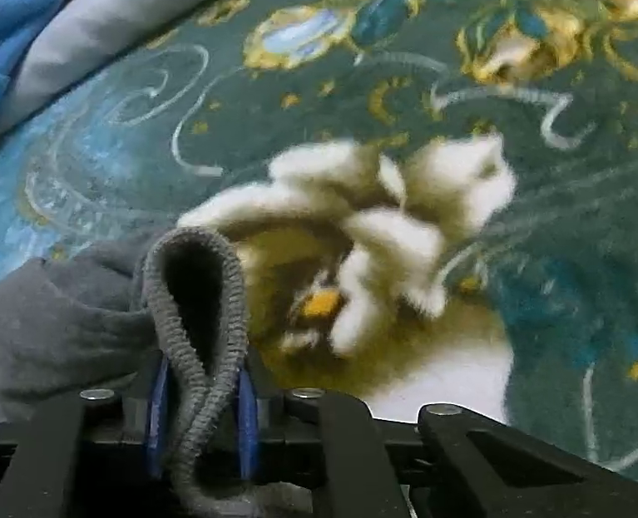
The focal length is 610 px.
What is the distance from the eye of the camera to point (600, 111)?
0.697 feet

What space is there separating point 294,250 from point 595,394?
0.396 feet

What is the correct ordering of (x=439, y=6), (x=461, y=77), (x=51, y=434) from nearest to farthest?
1. (x=51, y=434)
2. (x=461, y=77)
3. (x=439, y=6)

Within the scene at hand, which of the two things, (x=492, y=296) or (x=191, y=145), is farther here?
(x=191, y=145)

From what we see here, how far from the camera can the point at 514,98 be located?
23.6 cm

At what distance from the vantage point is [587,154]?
202mm

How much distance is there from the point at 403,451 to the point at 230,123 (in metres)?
0.250

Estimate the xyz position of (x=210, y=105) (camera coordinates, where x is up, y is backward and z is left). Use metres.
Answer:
(0.085, -0.334, 0.059)

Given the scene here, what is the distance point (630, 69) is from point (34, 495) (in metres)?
0.244

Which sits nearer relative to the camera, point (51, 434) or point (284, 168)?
point (51, 434)

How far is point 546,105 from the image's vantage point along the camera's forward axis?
8.93 inches

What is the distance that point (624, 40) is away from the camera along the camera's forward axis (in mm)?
232

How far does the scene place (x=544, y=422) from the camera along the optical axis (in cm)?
15.1

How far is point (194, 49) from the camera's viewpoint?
0.396 m

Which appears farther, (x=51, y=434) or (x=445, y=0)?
(x=445, y=0)

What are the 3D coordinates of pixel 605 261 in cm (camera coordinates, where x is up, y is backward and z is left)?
(-0.2, -17.4, -8.7)

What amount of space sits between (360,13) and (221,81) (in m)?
0.089

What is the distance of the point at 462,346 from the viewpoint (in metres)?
0.177

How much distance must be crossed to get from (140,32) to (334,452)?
0.427 m

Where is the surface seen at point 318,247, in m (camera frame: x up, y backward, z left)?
(0.004, -0.227, 0.000)

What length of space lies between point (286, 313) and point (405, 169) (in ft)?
0.238

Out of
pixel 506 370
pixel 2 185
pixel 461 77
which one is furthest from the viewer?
pixel 2 185

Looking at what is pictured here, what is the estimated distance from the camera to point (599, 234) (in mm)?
181
